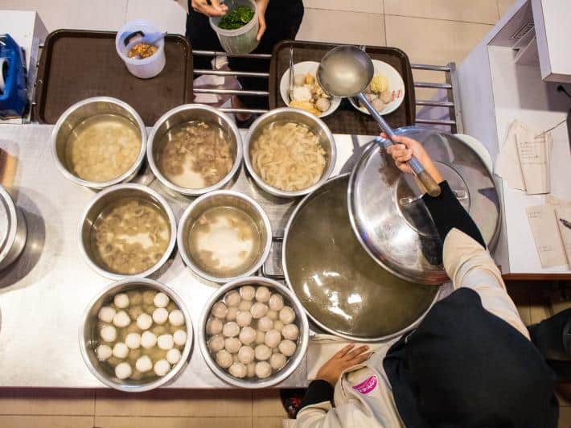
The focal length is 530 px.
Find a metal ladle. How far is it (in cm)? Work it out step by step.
Position in the image: (352, 83)
Endpoints: (330, 51), (436, 195)
Span in pixels = √((436 - 330)² + (195 - 51)²) = 179 px
True span ≈ 44.7 cm
Depth = focal length × true span / span in pixels = 530 × 44.7 / 179 = 132.4 cm
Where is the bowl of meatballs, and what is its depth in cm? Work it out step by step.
Position in the image: (136, 335)
Endpoints: (101, 381), (170, 290)
Span in pixels = √((170 - 101)² + (381 - 290)²) = 114 px
True span ≈ 24.7 cm
Depth = focal length × true span / span in pixels = 530 × 24.7 / 114 = 114.8 cm
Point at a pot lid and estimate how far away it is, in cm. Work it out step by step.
Position in the image: (407, 212)
Endpoints: (360, 241), (482, 162)
Span in pixels = √((482 - 360)² + (241 - 162)²) = 145 px
True span ≈ 30.6 cm
Depth = focal length × true span / span in pixels = 530 × 30.6 / 145 = 111.8 cm
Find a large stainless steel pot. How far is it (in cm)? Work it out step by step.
Position in the image: (345, 273)
Endpoints: (295, 208), (396, 335)
Span in pixels = √((396 - 295)² + (335 - 208)²) = 162 px
True span ≈ 37.4 cm
Depth = focal length × true span / span in pixels = 530 × 37.4 / 162 = 122.4 cm
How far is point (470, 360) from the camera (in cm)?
87.6
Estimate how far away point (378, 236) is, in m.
1.104
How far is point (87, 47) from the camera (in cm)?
139.6
